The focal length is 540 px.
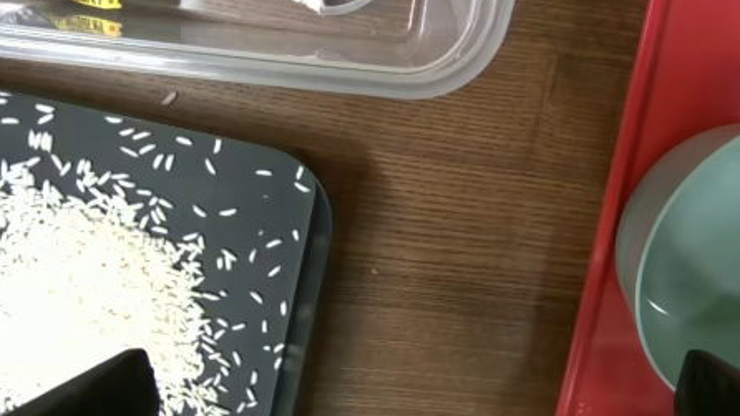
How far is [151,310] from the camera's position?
0.233 meters

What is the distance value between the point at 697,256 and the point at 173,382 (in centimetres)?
23.4

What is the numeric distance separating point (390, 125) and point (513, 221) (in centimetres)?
6.6

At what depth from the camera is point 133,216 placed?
0.221m

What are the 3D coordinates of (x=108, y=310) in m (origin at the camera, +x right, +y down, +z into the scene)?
(-0.107, 0.042, 0.233)

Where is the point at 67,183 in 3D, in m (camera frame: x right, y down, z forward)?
(-0.116, -0.010, 0.218)

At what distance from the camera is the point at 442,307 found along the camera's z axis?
237mm

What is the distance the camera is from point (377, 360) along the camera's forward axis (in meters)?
0.244

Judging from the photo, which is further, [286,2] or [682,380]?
[286,2]

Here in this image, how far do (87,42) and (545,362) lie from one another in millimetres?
216

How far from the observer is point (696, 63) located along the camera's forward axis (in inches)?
7.99

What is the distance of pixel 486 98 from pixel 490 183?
1.37 inches

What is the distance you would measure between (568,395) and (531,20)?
17.0 cm

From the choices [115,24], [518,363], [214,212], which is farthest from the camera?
[518,363]

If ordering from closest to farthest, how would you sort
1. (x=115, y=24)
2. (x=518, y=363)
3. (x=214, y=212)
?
(x=115, y=24), (x=214, y=212), (x=518, y=363)

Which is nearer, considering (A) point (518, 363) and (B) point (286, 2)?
(B) point (286, 2)

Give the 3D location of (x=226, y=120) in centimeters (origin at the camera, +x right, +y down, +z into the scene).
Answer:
(-5.5, -3.4, 21.4)

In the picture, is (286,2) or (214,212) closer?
(286,2)

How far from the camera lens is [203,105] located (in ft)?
0.696

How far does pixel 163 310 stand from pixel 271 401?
62mm

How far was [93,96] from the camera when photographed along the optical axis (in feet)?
0.694

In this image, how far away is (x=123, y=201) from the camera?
21.9 centimetres

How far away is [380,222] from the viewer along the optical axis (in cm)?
22.6
